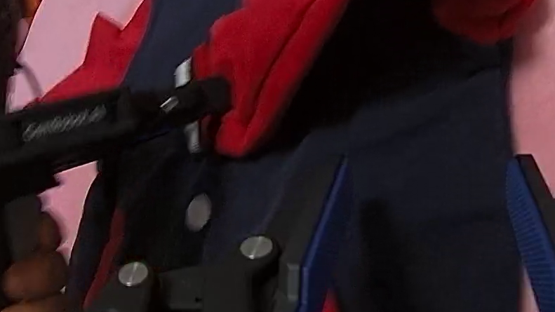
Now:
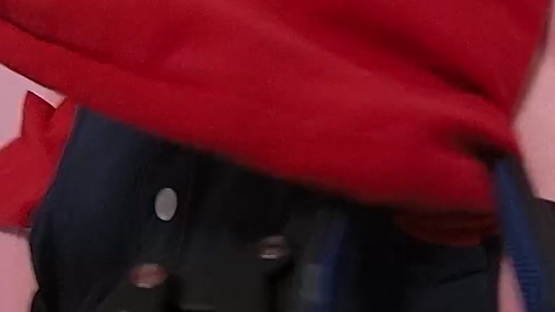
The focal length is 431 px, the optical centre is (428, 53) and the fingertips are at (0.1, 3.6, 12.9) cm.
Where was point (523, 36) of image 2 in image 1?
out of view
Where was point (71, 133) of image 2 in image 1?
[142, 41]
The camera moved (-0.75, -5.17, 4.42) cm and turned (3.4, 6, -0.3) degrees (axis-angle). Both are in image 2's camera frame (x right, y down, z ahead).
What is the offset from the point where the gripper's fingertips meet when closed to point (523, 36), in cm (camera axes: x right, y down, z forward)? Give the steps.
In image 1: out of view, so can't triangulate
Depth by eye ≈ 15.4 cm
Right of the camera = (x - centre x) * depth / focal length = (523 - 428) * 15.4 / 431 = 3.4 cm
Down from the camera = (y - centre y) * depth / focal length = (36 - 53) * 15.4 / 431 = -0.6 cm
Offset = (right, down, depth) - fingertips = (3.4, -0.6, 15.4) - (0.1, 3.6, 12.9) = (3.3, -4.2, 2.5) cm
If I closed now, would that point be between the fingertips? no
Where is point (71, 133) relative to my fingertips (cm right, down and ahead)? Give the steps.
In image 1: (142, 41)
Lens distortion: too large to triangulate
Depth by eye ≈ 21.7 cm
Right of the camera ≈ -24.6 cm
Down from the camera ≈ 5.6 cm
Offset = (right, down, depth) - fingertips = (-24.6, 5.6, 21.7) - (0.1, 3.6, 12.9) = (-24.7, 2.0, 8.8) cm
If I closed now, would that point be between the fingertips? no
